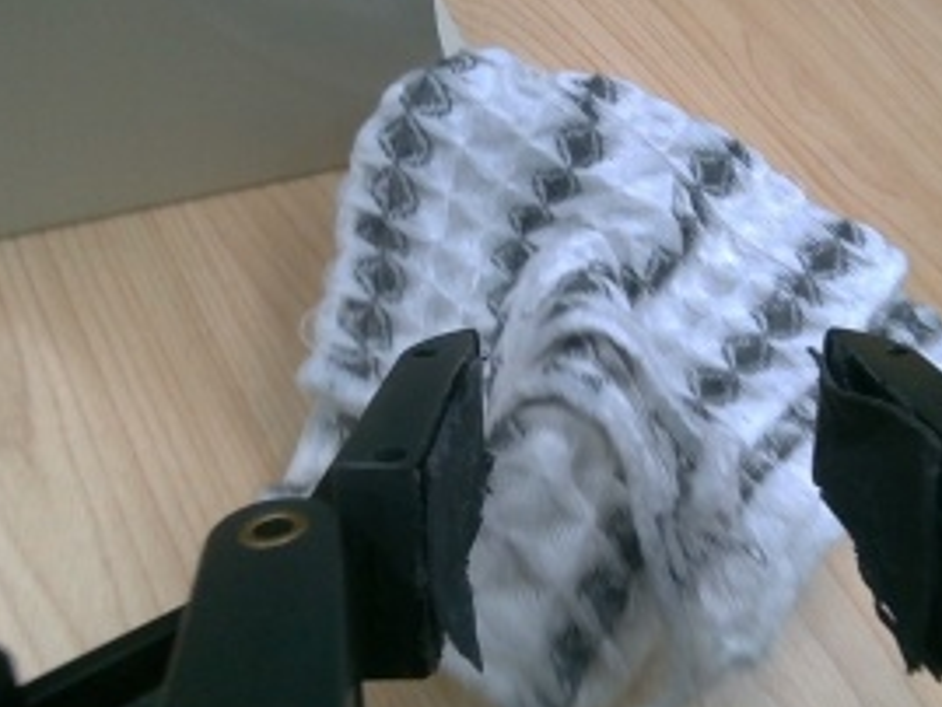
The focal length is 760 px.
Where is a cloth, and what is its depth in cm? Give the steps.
Location: (569, 222)
Edge pixels: (344, 187), (808, 571)
Span in pixels = sqrt((808 - 344)**2 + (571 - 187)**2) = 602 px
Actual span ~ 11.9 cm
Depth = focal length * actual span / span in pixels = 760 * 11.9 / 602 = 15.0 cm
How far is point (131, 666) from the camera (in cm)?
6.2
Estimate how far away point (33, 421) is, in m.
0.147
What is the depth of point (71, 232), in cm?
16.7
